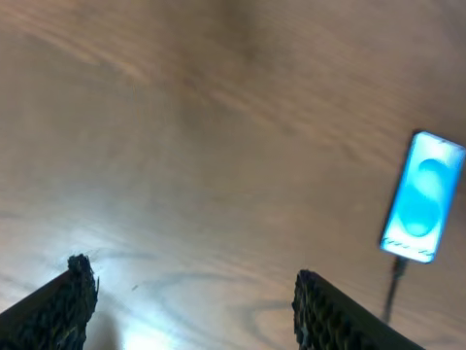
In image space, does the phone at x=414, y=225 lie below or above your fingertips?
In the image, the phone at x=414, y=225 is above the fingertips.
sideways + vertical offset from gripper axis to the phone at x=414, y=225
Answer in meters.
Aligning the claw with the phone at x=414, y=225 in gripper coordinates takes 0.278 meters right and 0.159 meters down.
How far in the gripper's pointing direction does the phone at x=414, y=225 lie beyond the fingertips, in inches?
I'd say 10.2 inches.
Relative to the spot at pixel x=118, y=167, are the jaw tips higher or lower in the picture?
The jaw tips are lower in the picture.
